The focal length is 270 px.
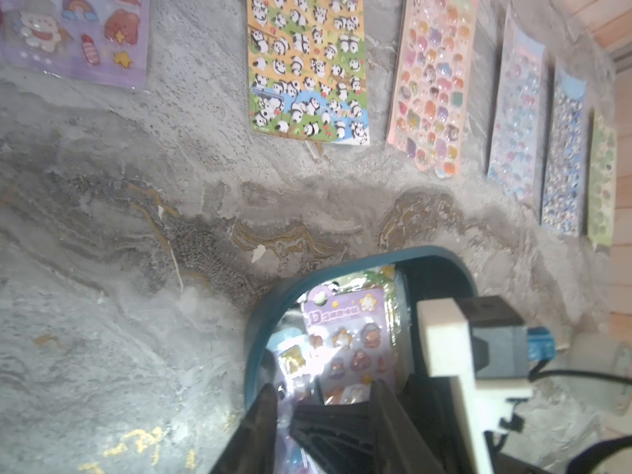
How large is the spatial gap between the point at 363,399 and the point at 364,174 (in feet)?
0.544

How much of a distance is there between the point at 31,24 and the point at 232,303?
6.52 inches

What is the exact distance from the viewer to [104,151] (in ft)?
0.484

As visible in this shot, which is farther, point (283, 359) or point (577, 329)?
point (577, 329)

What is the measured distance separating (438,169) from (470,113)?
0.080 m

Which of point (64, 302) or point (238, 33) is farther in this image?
point (238, 33)

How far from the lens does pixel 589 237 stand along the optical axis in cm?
39.5

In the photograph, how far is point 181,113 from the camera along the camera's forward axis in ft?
0.536

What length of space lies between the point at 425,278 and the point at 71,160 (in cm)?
23.0

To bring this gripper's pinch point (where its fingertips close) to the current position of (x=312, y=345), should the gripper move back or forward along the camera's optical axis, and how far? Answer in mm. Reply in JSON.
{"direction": "forward", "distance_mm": 93}

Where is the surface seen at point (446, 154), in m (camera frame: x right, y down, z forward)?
(0.128, -0.075, 0.257)

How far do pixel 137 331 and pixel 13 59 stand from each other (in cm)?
13.7

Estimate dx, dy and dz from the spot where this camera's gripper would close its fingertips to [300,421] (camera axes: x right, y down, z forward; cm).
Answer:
(-1.3, 5.7, 7.3)

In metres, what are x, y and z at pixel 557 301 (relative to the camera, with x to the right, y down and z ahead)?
(0.336, 0.084, 0.355)

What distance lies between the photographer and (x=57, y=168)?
139mm

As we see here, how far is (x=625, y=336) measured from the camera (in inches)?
17.80

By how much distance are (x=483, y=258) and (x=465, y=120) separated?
13.8cm

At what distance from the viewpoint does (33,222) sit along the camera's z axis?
0.135 meters

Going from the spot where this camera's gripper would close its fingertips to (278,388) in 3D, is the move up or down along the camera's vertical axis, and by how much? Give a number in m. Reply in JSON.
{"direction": "down", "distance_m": 0.041}

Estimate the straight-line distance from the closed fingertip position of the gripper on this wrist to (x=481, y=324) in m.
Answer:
0.074

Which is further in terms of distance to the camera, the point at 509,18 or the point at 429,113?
the point at 509,18

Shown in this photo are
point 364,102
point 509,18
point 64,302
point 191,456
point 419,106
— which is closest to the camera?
point 64,302

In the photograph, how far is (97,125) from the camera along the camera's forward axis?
5.77 inches

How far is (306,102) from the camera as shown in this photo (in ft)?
0.646

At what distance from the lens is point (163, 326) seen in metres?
0.157

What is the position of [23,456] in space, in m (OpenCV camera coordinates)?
(-0.142, 0.100, 0.131)

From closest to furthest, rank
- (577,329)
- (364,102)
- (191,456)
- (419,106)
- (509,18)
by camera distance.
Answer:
(191,456)
(364,102)
(419,106)
(509,18)
(577,329)
